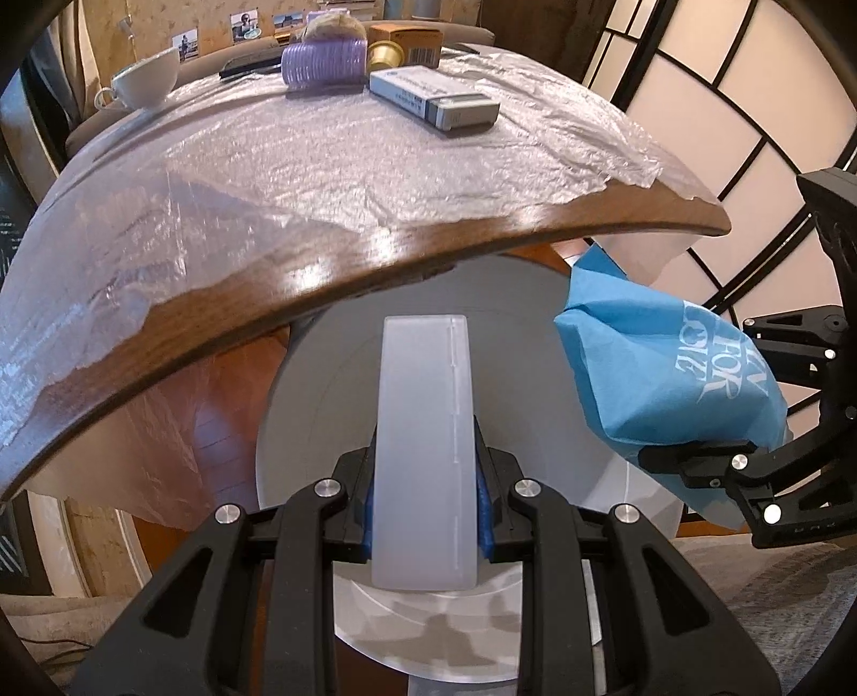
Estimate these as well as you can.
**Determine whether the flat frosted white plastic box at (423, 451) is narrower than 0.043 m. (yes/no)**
yes

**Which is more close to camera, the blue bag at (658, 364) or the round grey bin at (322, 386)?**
blue bag

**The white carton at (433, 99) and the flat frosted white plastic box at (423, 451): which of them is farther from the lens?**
white carton

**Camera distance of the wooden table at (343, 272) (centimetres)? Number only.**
11.3

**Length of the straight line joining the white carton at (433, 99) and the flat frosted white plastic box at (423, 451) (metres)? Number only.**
0.197

